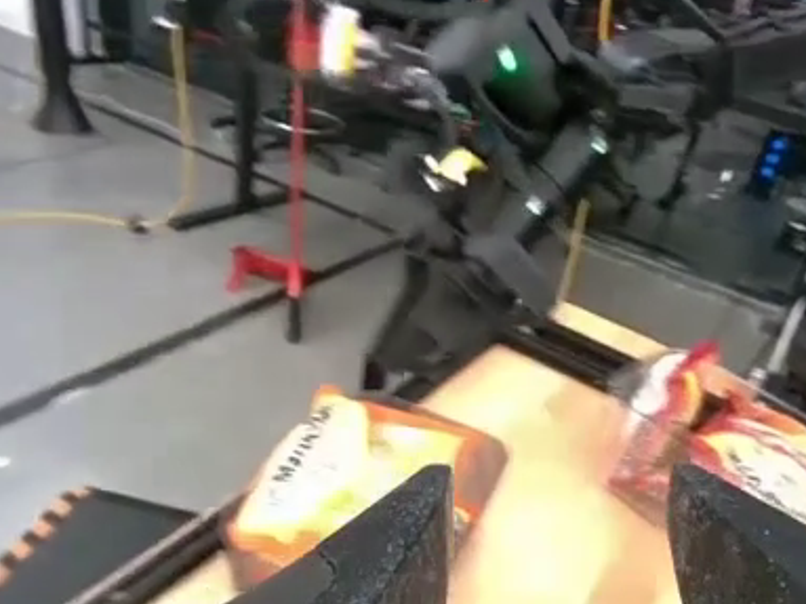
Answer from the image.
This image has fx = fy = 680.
Prompt: Straight-line distance, gripper fingertips to the orange chicken-flavor maruchan packet @ (x=365, y=440)? Say it as you would aloud.
Response: Three hundred eighty-four millimetres

